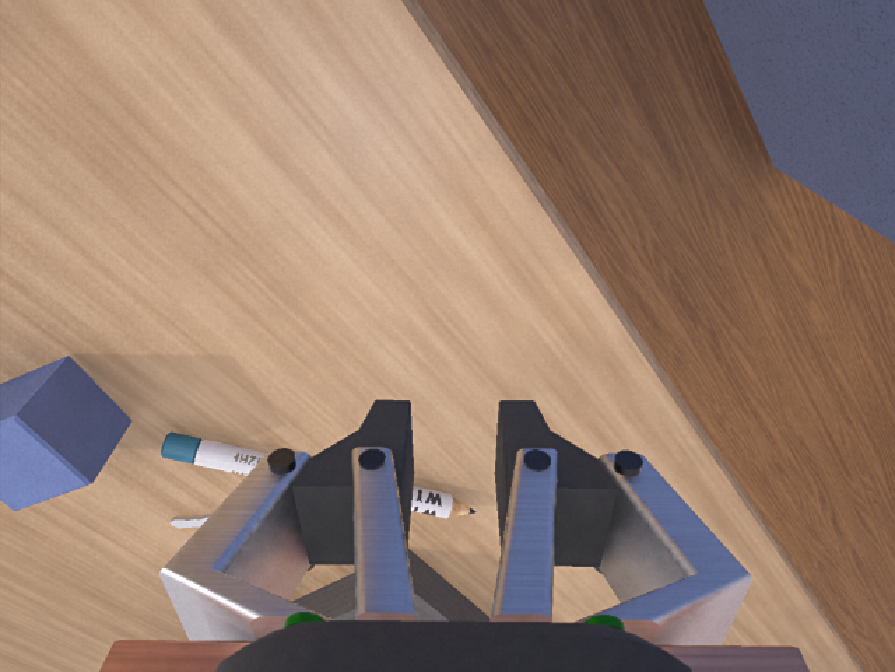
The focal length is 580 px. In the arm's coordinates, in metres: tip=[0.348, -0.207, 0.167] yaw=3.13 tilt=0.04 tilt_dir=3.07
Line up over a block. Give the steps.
Block: pixel (55, 433)
Where the gripper would land: (444, 228)
Gap right in the image ≈ -0.147 m
Gap up in the image ≈ -0.067 m
Image right, in the arm's axes = (cos(yaw), sin(yaw)) = (cos(3.13), sin(3.13)) = (-1.000, 0.012)
Image up, in the arm's axes = (-sin(yaw), cos(yaw)) = (-0.012, -1.000)
Move = gap right × image right + gap up × image up = -0.147 × (-1.000, 0.012) + (-0.067) × (-0.012, -1.000) = (0.148, 0.065) m
Target = tip + move = (0.348, -0.207) + (0.148, 0.065) = (0.496, -0.142) m
Distance to move = √(0.148² + 0.065²) = 0.162 m
Lined up before the move (within 0.02 m)? 0.162 ≥ 0.02, so no
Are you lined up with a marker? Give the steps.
Marker: pixel (249, 457)
Where the gripper would land: (444, 228)
Gap right in the image ≈ -0.089 m
Gap up in the image ≈ -0.105 m
Image right, in the arm's axes = (cos(yaw), sin(yaw)) = (cos(3.13), sin(3.13)) = (-1.000, 0.012)
Image up, in the arm's axes = (-sin(yaw), cos(yaw)) = (-0.012, -1.000)
Move = gap right × image right + gap up × image up = -0.089 × (-1.000, 0.012) + (-0.105) × (-0.012, -1.000) = (0.090, 0.104) m
Target = tip + move = (0.348, -0.207) + (0.090, 0.104) = (0.438, -0.103) m
Distance to move = √(0.090² + 0.104²) = 0.138 m
Lined up (within 0.02 m)? 0.138 ≥ 0.02, so no
